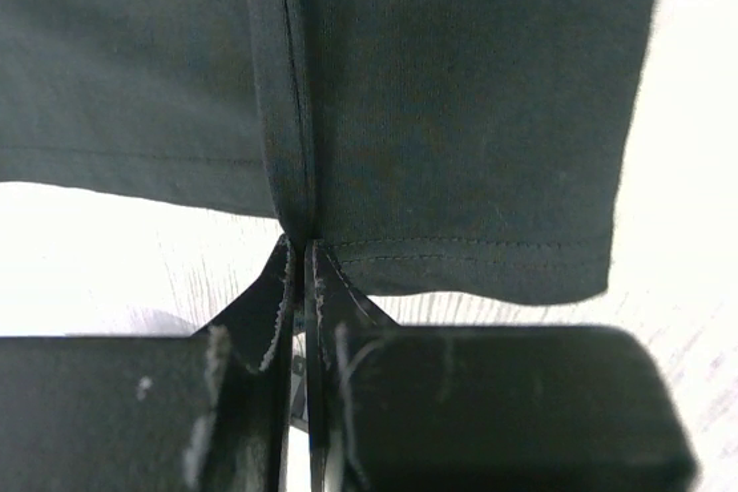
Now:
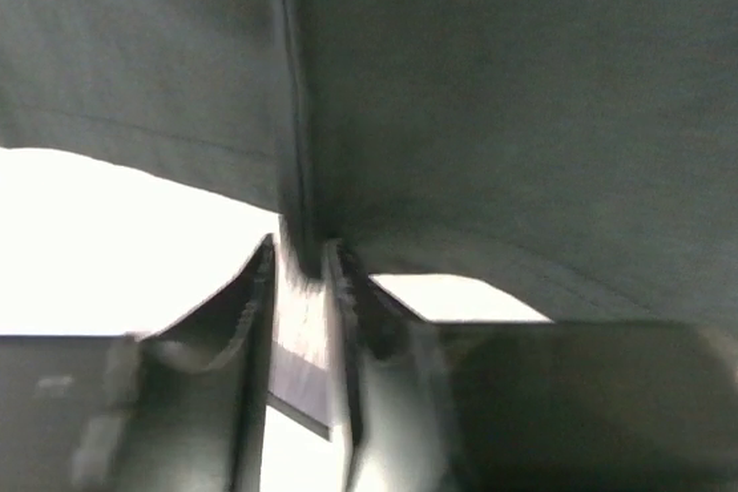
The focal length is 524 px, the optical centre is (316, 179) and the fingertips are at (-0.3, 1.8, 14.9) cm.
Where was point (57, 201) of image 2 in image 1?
[24, 230]
